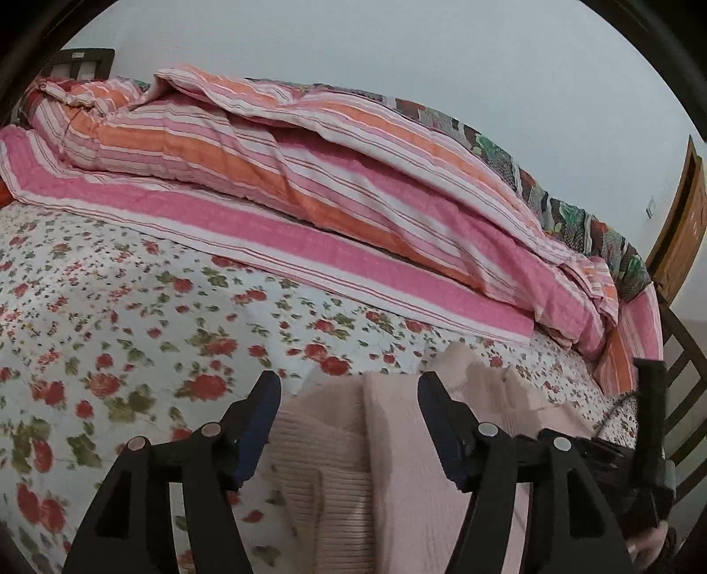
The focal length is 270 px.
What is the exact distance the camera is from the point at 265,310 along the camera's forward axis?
235 mm

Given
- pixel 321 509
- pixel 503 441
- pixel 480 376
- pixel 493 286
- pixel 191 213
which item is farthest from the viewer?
pixel 493 286

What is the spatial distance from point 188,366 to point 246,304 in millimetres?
85

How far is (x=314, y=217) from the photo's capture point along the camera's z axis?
339 millimetres

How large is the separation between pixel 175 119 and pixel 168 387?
0.356 meters

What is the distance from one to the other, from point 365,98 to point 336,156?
14.1 cm

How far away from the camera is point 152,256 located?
21.9cm

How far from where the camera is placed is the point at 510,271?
14.81 inches

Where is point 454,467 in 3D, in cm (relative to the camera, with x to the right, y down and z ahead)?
(3.3, 5.0, 6.9)

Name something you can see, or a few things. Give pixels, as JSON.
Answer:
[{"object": "wooden door", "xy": [681, 230]}]

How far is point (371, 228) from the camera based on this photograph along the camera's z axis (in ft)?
1.142

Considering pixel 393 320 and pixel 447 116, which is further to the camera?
pixel 447 116

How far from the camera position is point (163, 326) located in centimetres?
17.1

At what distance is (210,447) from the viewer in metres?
0.064

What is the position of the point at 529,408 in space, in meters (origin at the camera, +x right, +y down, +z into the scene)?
(0.200, 0.112, 0.239)

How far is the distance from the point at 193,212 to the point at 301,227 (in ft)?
0.487

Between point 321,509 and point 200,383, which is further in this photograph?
point 200,383

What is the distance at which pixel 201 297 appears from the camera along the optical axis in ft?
0.693
